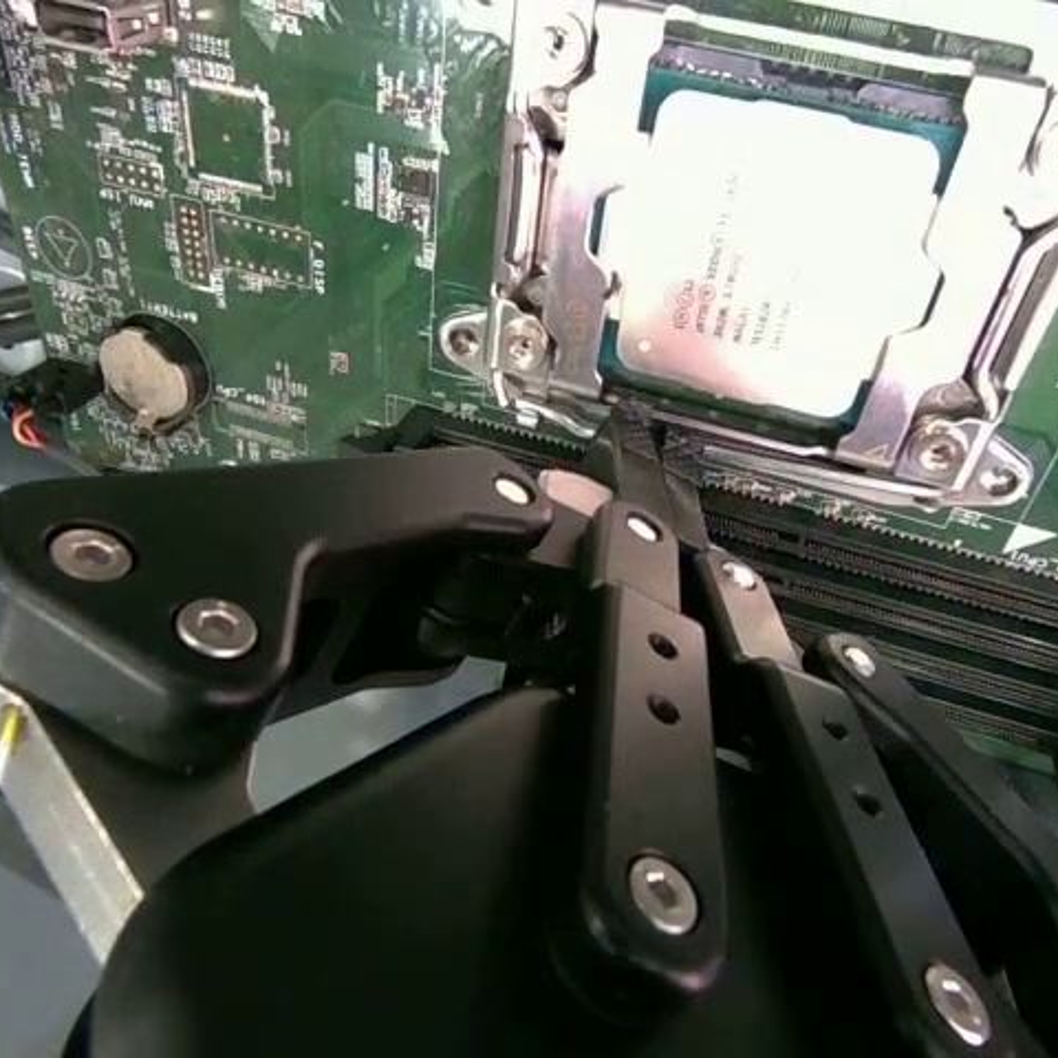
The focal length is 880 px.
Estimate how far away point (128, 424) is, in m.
0.189
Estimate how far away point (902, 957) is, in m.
0.065
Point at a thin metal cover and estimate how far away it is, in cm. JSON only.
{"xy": [768, 276], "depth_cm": 12.8}
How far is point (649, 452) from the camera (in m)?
0.147
